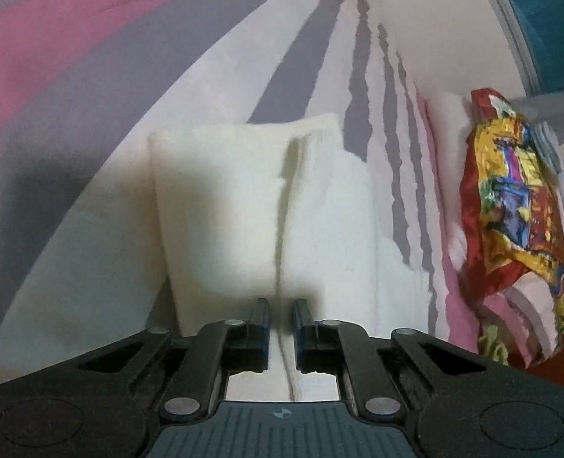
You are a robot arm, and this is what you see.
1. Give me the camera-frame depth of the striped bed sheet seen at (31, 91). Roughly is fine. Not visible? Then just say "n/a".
4 inches.
